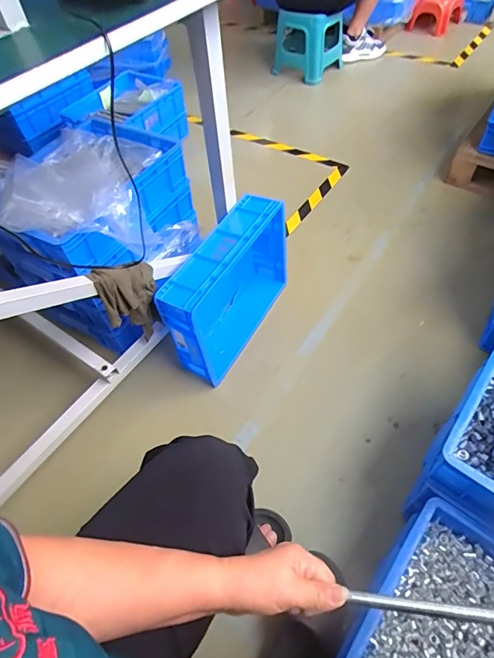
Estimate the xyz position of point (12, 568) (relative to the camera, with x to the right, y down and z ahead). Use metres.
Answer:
(-0.170, 0.174, 0.298)

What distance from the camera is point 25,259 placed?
943mm

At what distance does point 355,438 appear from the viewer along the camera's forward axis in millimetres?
946

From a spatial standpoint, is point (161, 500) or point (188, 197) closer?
point (161, 500)

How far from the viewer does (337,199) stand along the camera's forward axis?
147.2cm

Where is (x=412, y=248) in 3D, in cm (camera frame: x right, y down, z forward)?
(54.6, -26.4, 133.5)

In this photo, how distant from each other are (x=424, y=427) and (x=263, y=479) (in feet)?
1.331

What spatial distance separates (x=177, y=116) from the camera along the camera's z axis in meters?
1.577

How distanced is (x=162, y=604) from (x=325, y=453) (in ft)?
1.966

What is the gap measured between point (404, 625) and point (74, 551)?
1.625ft

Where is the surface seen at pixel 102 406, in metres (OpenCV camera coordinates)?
(-0.340, 0.182, 0.959)

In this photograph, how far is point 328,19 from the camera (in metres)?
1.758

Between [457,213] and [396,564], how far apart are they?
4.064ft

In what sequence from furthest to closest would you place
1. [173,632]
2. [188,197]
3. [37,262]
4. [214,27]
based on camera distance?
[188,197] > [37,262] > [214,27] > [173,632]

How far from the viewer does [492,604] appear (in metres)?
0.592

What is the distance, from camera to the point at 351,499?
86.0cm

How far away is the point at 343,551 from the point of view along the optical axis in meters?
0.790

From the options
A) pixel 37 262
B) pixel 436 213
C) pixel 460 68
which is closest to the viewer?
pixel 37 262

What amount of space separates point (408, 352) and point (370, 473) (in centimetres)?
35.0

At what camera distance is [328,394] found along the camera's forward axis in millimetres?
1009

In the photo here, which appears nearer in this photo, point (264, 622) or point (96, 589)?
point (96, 589)

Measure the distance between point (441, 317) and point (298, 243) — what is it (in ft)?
1.601

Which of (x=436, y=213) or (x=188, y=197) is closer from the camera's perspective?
(x=188, y=197)
